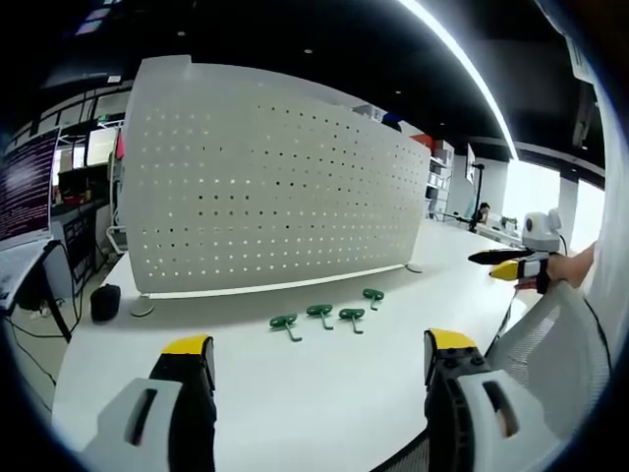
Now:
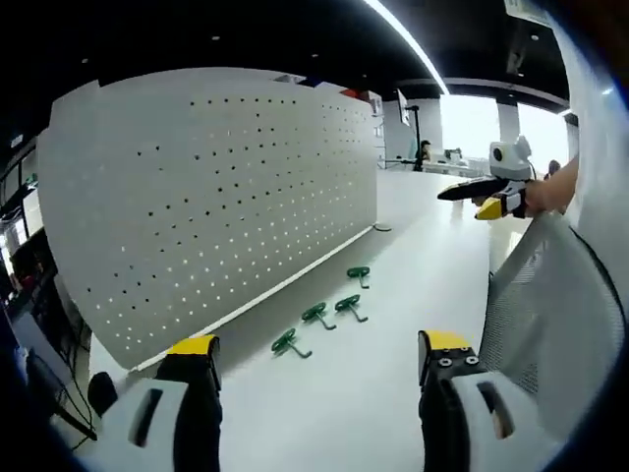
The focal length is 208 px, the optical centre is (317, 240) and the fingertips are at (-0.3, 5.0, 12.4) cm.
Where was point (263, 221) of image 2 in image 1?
[305, 222]
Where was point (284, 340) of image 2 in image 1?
[283, 321]
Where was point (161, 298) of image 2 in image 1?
[198, 248]
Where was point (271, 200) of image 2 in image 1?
[318, 207]
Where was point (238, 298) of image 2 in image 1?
[261, 277]
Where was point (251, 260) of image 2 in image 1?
[284, 250]
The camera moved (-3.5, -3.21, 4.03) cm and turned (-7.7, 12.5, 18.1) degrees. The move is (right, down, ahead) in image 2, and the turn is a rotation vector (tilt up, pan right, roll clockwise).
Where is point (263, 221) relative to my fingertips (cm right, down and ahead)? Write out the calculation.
Same point in image 1: (305, 222)
Lens distortion: small
Without the rotation = (305, 222) rotated by (7.7, -12.5, -18.1) degrees = (248, 205)
Disparity in y = 205 - 221 = -16 px
Pixels from centre = 205 - 240 = -35 px
Depth = (focal length × move down - pixels from centre × move ahead) / disparity = (208 × (-3.21) - (-35) × 4.03) / (-16) = (-667.68 - (-141.05)) / (-16) = -526.63 / (-16) = 32.9 cm
Right of the camera ≈ -8.7 cm
Down from the camera ≈ -3.0 cm
Offset = (right, down, depth) - fingertips = (-8.7, -3.0, 32.9) - (-0.3, 5.0, 12.4) = (-8.4, -8.0, 20.5) cm
Between the fingers? no
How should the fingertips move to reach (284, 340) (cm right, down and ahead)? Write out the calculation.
Same point in image 1: (283, 321)
Lens distortion: too large to triangulate
Estimated depth ≈ 25.7 cm
Right of the camera ≈ -4.5 cm
Down from the camera ≈ 13.5 cm
Offset = (right, down, depth) - fingertips = (-4.5, 13.5, 25.7) - (-0.3, 5.0, 12.4) = (-4.2, 8.5, 13.3) cm
Between the fingers? no
